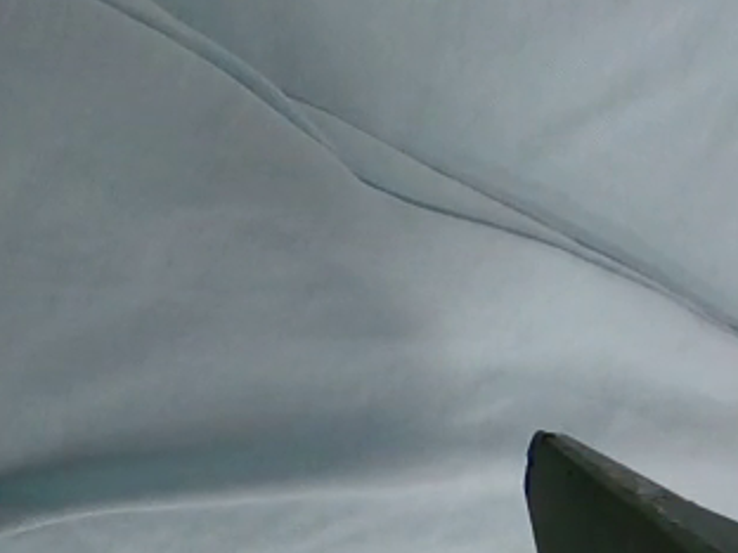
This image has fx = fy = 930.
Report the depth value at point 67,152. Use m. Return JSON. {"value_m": 0.133}
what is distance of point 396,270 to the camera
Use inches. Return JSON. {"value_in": 6.5}
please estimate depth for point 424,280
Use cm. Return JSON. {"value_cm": 16.9}
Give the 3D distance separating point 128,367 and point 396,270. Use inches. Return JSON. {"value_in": 2.0}
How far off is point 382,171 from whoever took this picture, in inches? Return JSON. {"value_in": 6.2}
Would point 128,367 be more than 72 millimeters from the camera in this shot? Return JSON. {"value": true}
